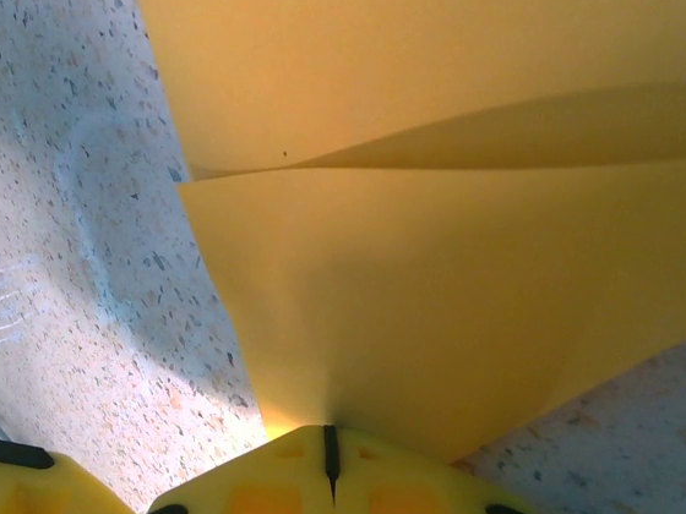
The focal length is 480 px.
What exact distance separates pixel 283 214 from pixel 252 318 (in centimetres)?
2.7

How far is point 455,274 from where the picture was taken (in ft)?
0.202

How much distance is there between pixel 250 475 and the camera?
70 mm

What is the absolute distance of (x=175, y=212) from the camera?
101 millimetres

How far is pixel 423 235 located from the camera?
63mm

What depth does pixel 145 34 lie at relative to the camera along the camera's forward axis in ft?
0.285

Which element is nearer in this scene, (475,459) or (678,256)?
(678,256)

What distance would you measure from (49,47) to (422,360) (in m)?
0.111

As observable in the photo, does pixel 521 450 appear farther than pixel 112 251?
No

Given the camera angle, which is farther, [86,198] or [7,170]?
[7,170]

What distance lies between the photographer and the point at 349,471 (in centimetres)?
7.0

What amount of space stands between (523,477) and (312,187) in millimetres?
52

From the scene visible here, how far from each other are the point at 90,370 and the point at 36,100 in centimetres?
10.4

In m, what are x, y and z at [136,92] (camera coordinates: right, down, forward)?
(-0.041, -0.033, 0.095)

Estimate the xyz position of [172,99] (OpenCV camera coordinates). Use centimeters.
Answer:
(-3.1, -2.9, 8.8)

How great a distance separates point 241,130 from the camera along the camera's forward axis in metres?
0.079

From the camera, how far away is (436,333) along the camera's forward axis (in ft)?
0.218
